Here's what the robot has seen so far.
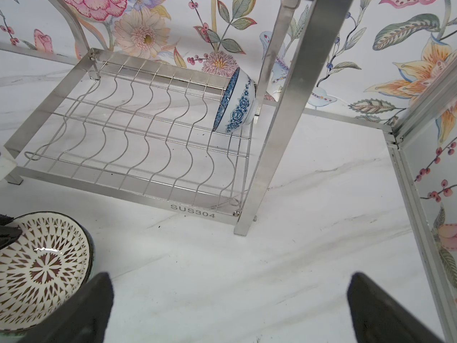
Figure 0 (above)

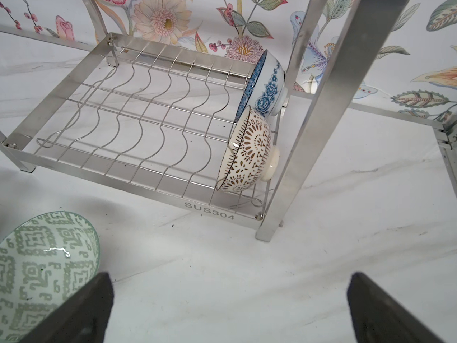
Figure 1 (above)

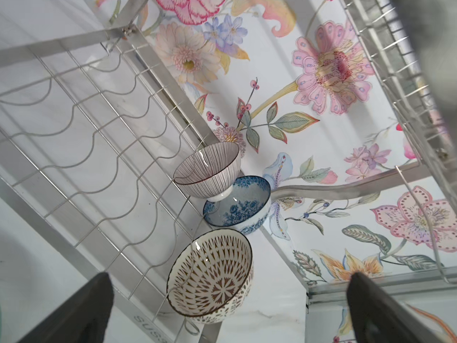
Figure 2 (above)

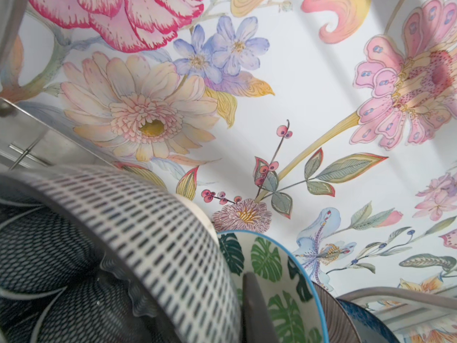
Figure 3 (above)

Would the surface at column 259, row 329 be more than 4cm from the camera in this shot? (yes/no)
Yes
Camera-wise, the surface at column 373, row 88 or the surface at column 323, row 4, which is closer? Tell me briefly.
The surface at column 323, row 4, it seems.
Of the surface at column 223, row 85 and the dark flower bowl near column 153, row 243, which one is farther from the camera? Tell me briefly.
The surface at column 223, row 85, by depth.
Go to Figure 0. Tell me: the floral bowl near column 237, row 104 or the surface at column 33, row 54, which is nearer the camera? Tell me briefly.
The floral bowl near column 237, row 104, I think.
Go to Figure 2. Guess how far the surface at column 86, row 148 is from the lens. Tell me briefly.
The camera is 28.7cm from the surface at column 86, row 148.
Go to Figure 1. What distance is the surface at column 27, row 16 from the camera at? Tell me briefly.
Its depth is about 56.4cm.
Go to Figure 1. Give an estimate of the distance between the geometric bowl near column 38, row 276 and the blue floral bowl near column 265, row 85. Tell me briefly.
About 36.6cm apart.
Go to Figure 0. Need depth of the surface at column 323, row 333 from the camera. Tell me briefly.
34.7cm, roughly.
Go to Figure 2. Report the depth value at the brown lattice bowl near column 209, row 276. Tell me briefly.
It's about 35.2cm away.
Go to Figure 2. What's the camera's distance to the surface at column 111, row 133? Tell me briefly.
That's 31.7cm.
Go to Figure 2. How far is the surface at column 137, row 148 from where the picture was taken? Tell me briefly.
Close to 34.0cm.
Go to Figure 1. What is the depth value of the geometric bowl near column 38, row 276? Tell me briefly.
The geometric bowl near column 38, row 276 sits about 30.1cm away.
